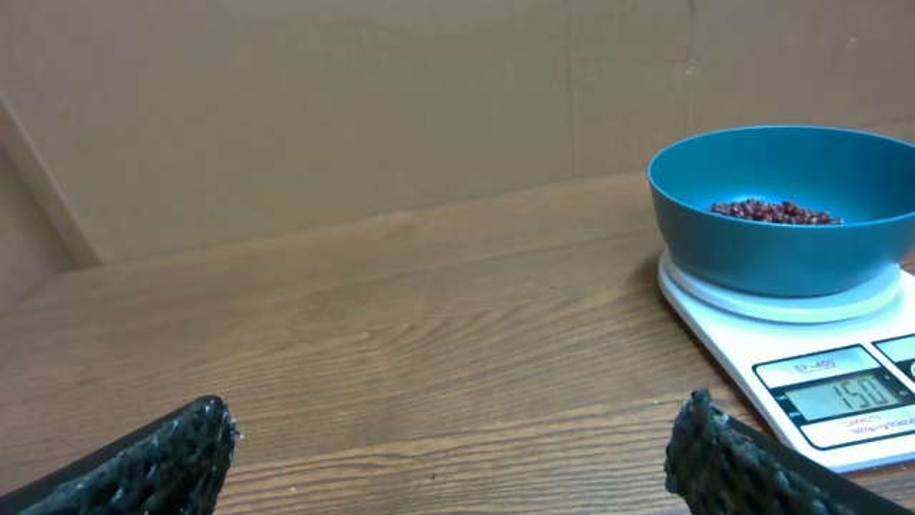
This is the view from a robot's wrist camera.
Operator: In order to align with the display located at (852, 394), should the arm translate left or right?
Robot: Right
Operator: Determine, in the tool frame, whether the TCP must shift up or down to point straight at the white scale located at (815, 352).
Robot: Down
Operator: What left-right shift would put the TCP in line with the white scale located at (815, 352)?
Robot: 0.212 m right
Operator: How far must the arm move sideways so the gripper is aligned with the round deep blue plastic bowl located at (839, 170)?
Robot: 0.285 m right
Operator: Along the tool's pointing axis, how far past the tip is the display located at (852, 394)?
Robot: 0.123 m
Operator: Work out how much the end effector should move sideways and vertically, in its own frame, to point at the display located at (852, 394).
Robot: 0.215 m right; 0.104 m down
